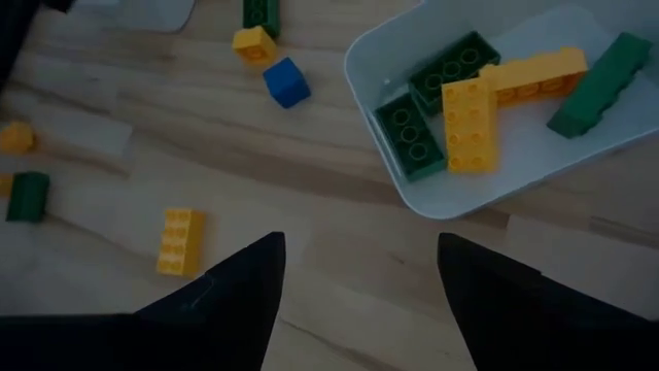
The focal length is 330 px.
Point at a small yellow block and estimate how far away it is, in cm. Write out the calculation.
Pixel: (254, 46)
Edge pixels: (233, 46), (275, 46)
Apparent span = 275 - 233 = 42 px
Real span ~ 4.2 cm
Depth = focal length * real span / apparent span = 330 * 4.2 / 42 = 33.0 cm
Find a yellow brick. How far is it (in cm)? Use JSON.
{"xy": [543, 76], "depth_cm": 22.5}
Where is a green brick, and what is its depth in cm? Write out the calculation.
Pixel: (608, 78)
Edge pixels: (586, 74), (617, 98)
Apparent span = sqrt((617 - 586)**2 + (98 - 74)**2) = 39 px
Real span ~ 2.4 cm
Depth = focal length * real span / apparent span = 330 * 2.4 / 39 = 20.3 cm
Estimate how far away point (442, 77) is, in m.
0.267
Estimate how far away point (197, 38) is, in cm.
39.8
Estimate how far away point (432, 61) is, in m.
0.265
